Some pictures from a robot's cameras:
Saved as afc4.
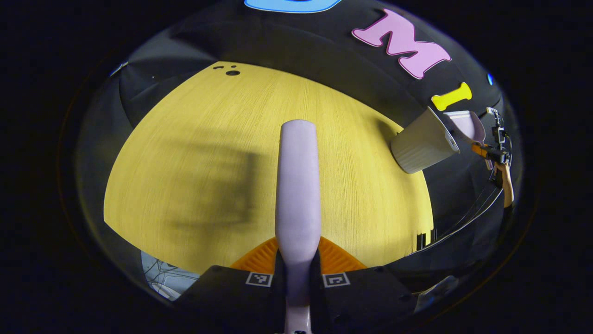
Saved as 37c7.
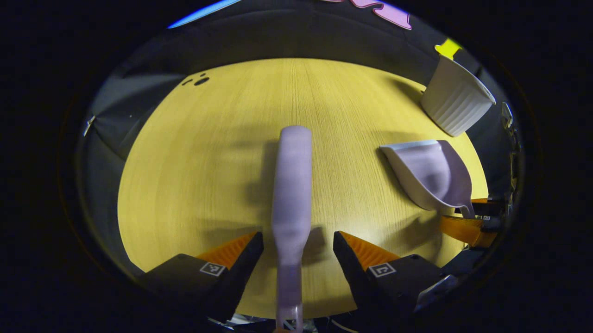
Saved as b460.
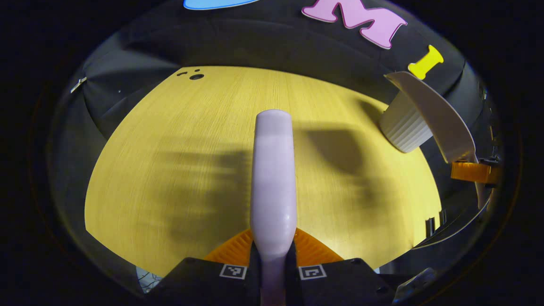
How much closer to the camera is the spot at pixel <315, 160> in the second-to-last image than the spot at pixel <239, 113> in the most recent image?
0.136 m
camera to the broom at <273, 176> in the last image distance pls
0.112 m
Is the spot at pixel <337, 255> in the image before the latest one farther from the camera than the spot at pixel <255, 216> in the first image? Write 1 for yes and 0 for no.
0
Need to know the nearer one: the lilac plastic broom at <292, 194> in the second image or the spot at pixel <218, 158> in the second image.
the lilac plastic broom at <292, 194> in the second image
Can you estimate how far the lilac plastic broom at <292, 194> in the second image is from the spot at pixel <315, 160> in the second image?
0.092 m
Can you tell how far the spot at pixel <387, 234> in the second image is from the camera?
0.160 m
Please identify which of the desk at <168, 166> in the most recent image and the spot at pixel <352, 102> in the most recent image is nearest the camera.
the desk at <168, 166> in the most recent image
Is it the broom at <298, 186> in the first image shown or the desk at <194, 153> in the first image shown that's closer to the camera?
the broom
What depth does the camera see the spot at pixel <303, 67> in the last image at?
0.523 m
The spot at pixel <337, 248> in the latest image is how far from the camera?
0.191 m
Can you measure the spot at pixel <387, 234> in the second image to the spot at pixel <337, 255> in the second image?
0.098 m
